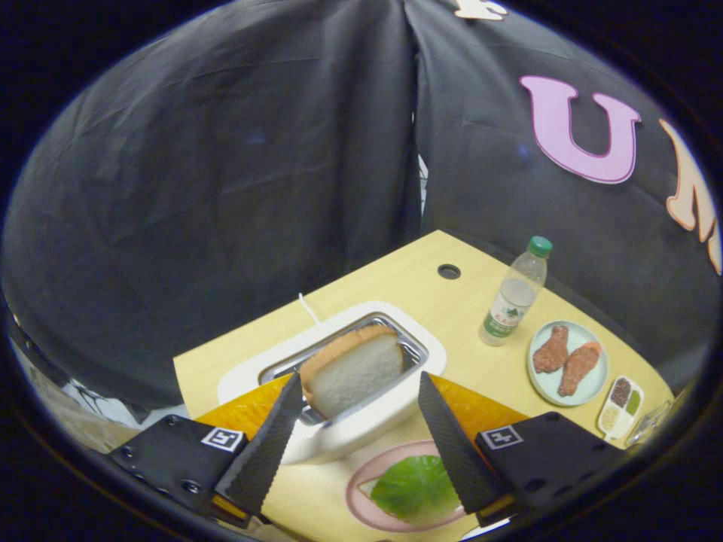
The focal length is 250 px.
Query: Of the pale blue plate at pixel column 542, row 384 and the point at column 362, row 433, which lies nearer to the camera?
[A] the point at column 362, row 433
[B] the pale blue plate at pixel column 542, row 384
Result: [A] the point at column 362, row 433
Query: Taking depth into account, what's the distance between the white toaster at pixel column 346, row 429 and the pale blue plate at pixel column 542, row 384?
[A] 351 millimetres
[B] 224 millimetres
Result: [A] 351 millimetres
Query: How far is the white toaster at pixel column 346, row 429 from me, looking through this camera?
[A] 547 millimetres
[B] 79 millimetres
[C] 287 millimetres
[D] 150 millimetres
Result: [D] 150 millimetres
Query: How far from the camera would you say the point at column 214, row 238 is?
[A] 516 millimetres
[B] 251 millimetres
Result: [A] 516 millimetres
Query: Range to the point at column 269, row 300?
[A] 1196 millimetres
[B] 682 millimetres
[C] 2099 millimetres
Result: [B] 682 millimetres
